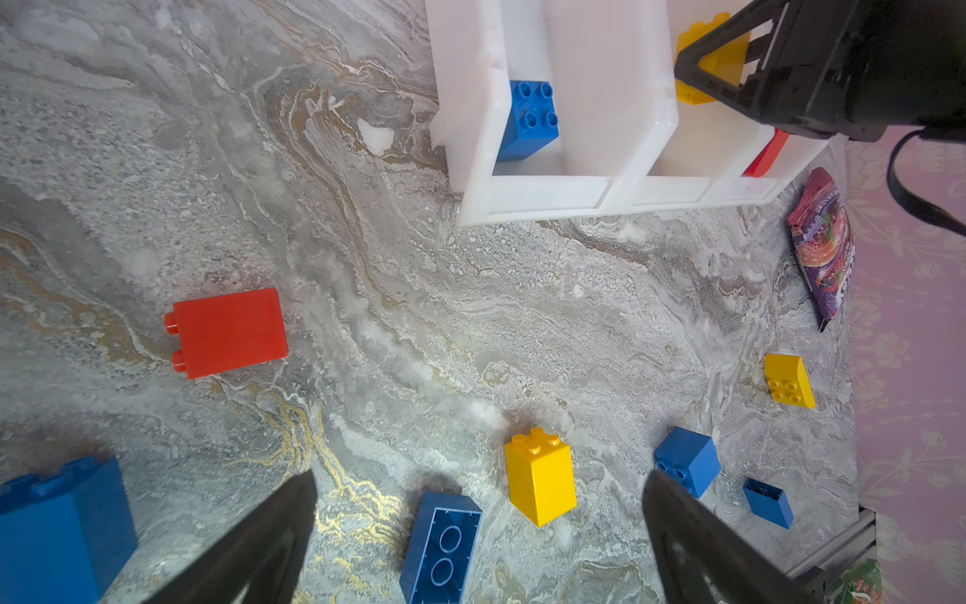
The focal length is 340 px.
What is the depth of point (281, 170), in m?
0.18
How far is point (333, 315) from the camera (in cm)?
18.7
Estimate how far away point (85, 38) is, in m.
0.14
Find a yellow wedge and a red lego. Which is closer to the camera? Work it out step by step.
Yellow wedge: pixel (789, 381), depth ≈ 38.1 cm
Red lego: pixel (227, 332), depth ≈ 15.3 cm
Depths: 15.3 < 38.1
Closer: red lego
